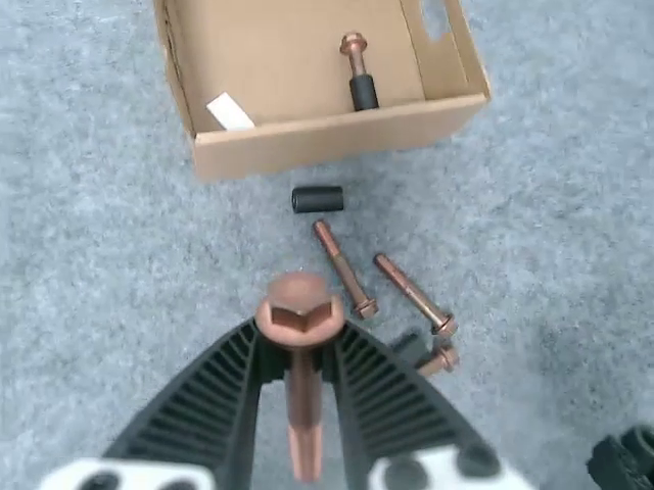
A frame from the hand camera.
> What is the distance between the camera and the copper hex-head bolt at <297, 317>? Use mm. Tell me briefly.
It's 115 mm away.
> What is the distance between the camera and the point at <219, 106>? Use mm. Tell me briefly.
It's 330 mm away.
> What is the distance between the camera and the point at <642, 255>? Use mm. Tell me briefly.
It's 384 mm away.
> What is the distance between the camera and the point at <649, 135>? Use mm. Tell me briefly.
It's 411 mm away.
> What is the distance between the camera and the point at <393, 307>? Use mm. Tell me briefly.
It's 330 mm away.
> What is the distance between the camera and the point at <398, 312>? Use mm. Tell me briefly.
It's 330 mm away.
